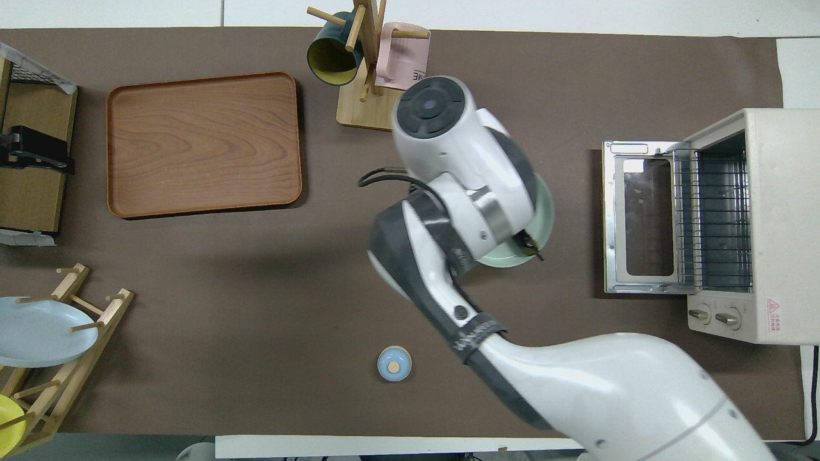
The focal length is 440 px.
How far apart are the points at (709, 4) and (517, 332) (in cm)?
77.3
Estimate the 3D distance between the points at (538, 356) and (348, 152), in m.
0.62
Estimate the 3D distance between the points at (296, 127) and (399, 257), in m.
0.54
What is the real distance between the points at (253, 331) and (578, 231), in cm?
65.4
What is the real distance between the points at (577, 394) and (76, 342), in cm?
82.4
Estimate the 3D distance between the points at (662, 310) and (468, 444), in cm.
44.9
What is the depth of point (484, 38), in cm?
88.3
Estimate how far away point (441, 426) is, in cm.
81.7
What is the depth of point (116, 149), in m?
0.85
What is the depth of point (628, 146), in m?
0.84
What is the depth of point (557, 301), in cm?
84.4
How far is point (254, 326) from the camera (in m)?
0.84
